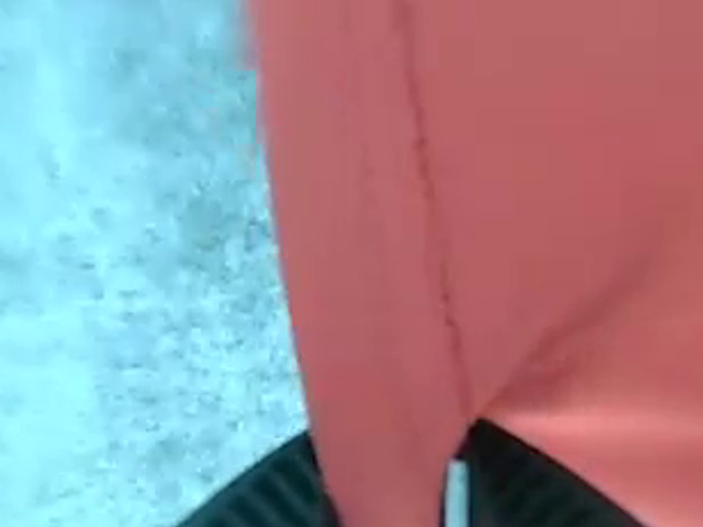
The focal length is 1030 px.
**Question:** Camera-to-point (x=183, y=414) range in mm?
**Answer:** 169 mm.

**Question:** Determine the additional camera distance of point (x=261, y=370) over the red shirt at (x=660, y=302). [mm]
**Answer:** 25 mm.

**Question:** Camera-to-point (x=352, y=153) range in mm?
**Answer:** 133 mm.

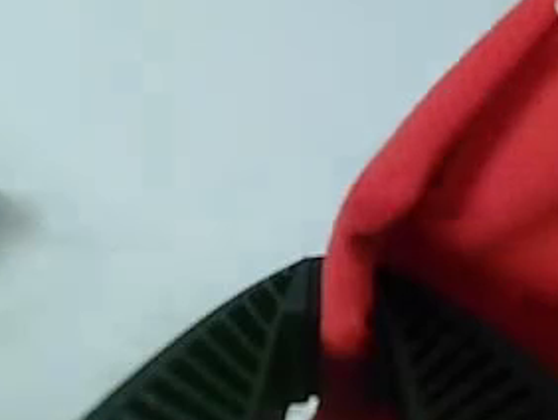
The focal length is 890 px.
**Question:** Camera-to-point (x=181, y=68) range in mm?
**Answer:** 540 mm.

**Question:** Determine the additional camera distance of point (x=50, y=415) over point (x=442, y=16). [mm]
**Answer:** 211 mm.

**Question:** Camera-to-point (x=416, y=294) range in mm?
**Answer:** 126 mm.

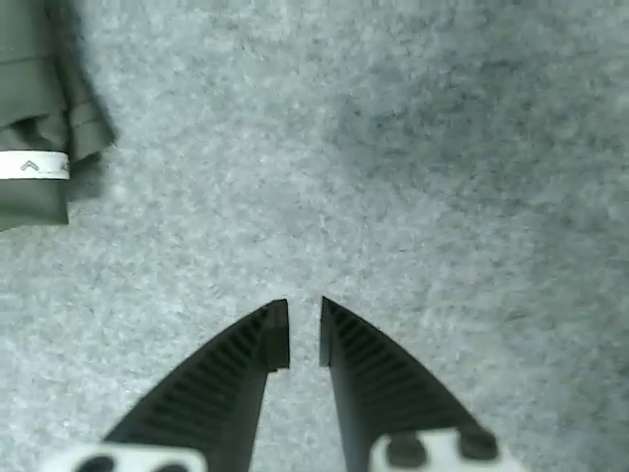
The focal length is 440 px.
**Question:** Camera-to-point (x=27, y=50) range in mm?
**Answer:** 153 mm.

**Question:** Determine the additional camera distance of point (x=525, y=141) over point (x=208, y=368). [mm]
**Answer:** 75 mm.

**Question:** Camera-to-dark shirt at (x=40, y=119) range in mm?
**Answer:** 161 mm.

